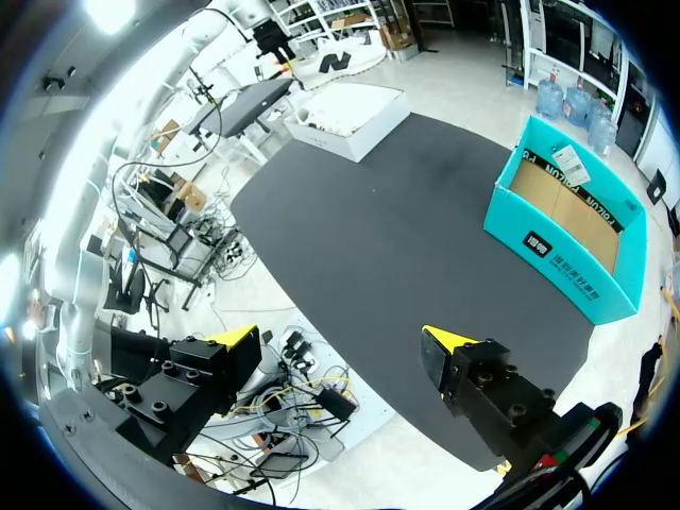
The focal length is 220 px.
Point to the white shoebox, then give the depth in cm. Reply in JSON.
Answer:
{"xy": [351, 118], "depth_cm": 66.5}

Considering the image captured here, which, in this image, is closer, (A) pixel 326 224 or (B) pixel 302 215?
(A) pixel 326 224

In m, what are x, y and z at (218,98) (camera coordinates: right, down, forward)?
(-1.648, -2.036, 2.157)

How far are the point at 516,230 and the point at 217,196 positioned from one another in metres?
2.737

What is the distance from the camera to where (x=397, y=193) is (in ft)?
1.798

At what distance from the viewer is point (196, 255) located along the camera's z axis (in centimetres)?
173.3

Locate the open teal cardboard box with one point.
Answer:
(574, 223)

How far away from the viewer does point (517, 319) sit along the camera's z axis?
0.331 meters

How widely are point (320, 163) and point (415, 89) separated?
2.150 metres

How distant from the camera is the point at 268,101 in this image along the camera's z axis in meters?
1.350

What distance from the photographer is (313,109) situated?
2.485 ft

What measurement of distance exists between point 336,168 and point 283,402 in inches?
46.58

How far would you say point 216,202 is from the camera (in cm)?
221.7

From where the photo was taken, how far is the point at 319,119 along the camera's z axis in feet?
2.177

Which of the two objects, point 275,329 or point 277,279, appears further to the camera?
point 275,329

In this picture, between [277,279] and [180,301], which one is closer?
[277,279]

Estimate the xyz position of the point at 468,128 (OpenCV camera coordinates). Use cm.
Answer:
(107.1, -103.8, 147.8)

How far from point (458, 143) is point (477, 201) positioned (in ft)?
0.686

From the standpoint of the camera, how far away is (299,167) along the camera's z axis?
0.743 m
